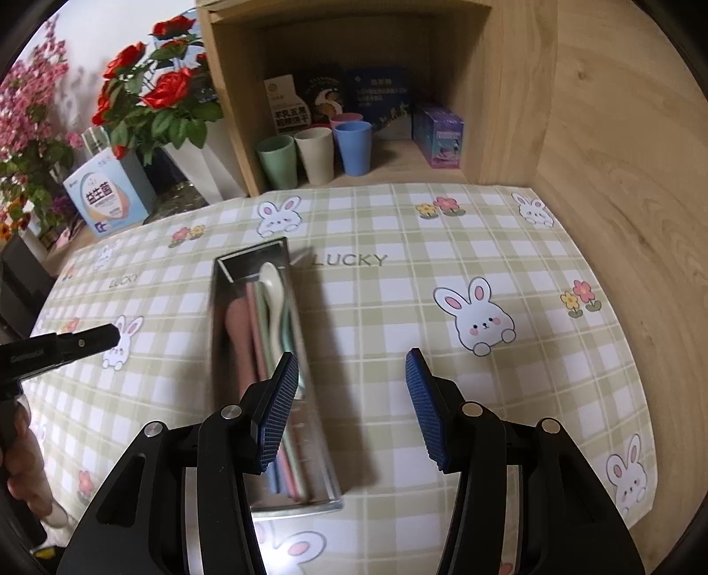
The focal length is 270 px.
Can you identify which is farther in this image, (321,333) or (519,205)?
(519,205)

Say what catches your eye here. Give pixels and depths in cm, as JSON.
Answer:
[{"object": "green-check cloth", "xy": [398, 309], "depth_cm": 28.7}, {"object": "brownish-pink utensil", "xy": [234, 335], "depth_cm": 26.1}]

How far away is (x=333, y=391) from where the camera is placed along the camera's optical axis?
237mm

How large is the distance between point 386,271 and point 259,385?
0.249m

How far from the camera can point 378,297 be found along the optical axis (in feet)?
0.981

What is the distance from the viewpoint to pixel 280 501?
0.568 feet

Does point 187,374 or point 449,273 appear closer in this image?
point 187,374

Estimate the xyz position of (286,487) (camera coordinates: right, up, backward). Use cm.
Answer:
(-5.1, -15.9, -17.9)

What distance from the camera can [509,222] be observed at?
366mm

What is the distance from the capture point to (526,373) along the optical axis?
22.3 cm

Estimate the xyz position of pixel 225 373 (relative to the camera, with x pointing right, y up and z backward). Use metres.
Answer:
(-0.120, -0.077, -0.237)

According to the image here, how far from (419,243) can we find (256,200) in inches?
11.39

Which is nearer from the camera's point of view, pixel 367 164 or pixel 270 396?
pixel 270 396

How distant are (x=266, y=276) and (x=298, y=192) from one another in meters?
0.222

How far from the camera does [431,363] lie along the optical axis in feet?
0.804

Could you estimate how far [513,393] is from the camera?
213mm

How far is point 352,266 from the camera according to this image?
0.332 meters

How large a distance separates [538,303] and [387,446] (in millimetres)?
237
